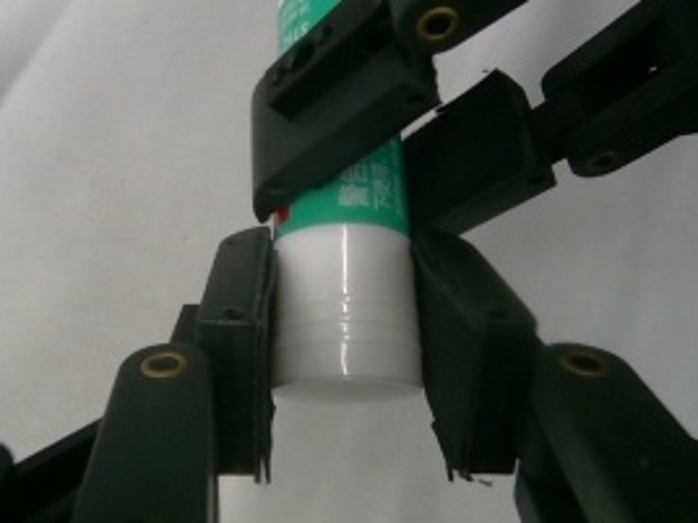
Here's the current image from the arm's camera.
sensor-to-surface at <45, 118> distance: 17 cm
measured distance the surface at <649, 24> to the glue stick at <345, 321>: 7 cm
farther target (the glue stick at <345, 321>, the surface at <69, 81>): The surface at <69, 81>
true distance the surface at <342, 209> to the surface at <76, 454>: 5 cm
